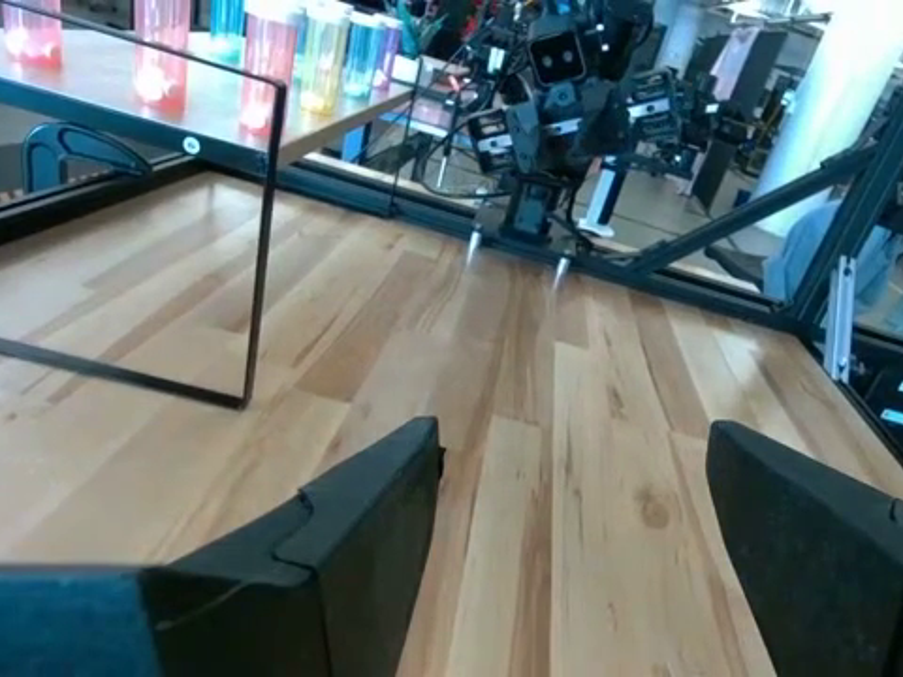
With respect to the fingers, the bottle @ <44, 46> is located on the left.
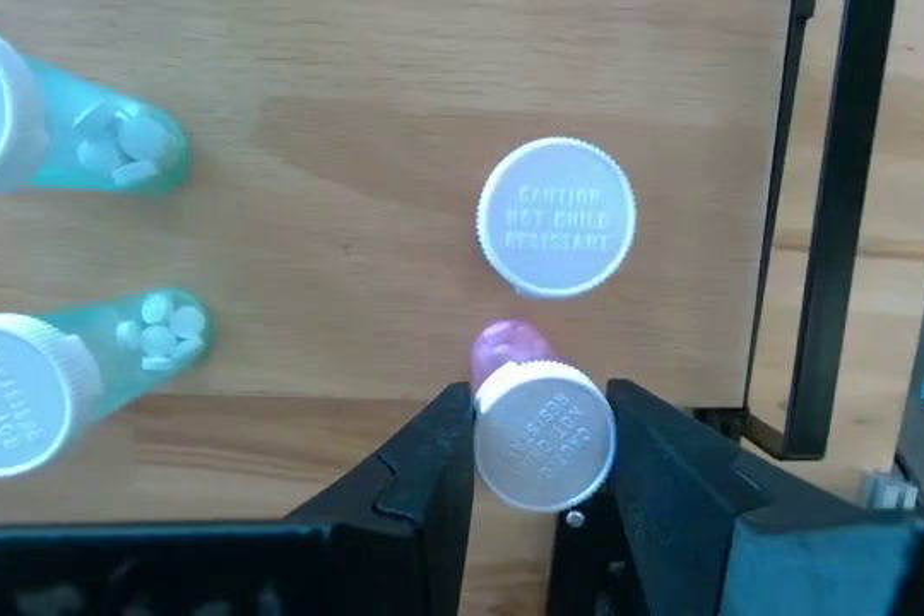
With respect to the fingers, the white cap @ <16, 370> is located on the left.
